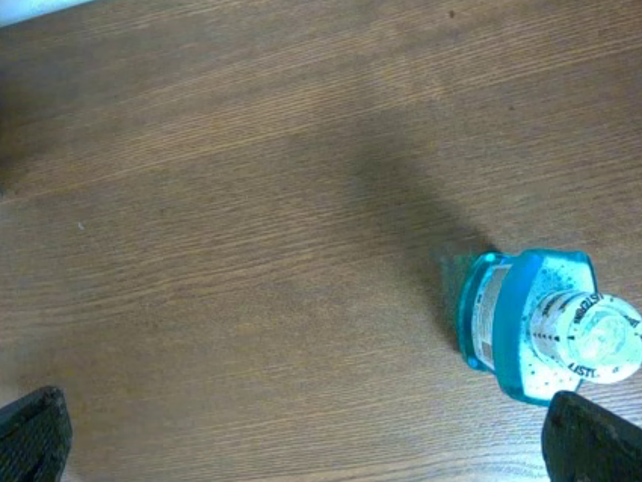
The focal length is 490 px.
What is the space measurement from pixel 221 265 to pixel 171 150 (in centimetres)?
9.7

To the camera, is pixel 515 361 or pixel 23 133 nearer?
pixel 515 361

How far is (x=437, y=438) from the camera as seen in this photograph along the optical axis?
13.48 inches

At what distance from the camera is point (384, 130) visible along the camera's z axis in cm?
36.1

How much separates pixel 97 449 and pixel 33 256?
0.156 metres

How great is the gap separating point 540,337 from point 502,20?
0.859 ft

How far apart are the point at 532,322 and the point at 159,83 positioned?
0.314m

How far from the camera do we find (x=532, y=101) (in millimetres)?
354

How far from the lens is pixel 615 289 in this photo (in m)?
0.341

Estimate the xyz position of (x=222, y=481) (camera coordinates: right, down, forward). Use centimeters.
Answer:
(-7.1, 17.3, 35.1)

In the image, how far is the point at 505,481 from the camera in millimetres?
337

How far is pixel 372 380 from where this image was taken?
1.143ft

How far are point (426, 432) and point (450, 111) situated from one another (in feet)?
0.751

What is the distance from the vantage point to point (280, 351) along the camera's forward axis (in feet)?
1.164

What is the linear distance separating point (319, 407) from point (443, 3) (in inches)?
12.16

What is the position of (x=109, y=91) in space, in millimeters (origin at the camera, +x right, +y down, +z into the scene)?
(-167, -118, 379)

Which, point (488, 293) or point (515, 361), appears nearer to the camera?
point (515, 361)

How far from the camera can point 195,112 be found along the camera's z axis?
1.221 feet

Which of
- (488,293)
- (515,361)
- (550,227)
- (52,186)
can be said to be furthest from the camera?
(52,186)

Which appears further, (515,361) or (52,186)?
(52,186)

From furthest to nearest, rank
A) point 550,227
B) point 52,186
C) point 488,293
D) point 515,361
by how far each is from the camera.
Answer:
point 52,186
point 550,227
point 488,293
point 515,361

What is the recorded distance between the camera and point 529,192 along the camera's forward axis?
0.350 meters

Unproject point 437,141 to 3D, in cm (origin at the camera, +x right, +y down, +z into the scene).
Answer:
(8.4, -7.2, 35.7)
